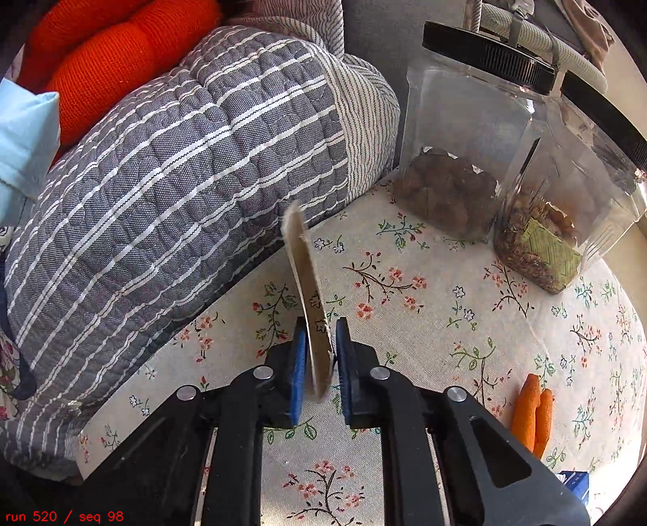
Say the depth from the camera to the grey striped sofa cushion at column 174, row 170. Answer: I'd estimate 10.3 cm.
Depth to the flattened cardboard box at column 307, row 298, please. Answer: Somewhere near 11.9 cm.
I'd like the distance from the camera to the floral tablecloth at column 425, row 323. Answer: 15.4 cm or so.
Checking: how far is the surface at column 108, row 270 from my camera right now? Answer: Roughly 10.1 cm.
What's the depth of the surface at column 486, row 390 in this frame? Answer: Approximately 12.5 cm.
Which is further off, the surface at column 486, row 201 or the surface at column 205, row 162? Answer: The surface at column 486, row 201 is the more distant one.
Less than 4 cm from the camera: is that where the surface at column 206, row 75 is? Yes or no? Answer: no
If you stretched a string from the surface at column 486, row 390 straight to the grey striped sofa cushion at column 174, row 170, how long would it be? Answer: My estimate is 22.8 cm.
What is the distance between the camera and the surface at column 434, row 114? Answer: Roughly 14.1 cm from the viewpoint.
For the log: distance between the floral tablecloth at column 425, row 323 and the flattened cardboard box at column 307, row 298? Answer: I'd say 8.6 cm.
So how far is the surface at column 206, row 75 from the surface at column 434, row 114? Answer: Roughly 15.5 cm in a straight line.
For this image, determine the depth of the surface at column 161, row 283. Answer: That's 12.9 cm.
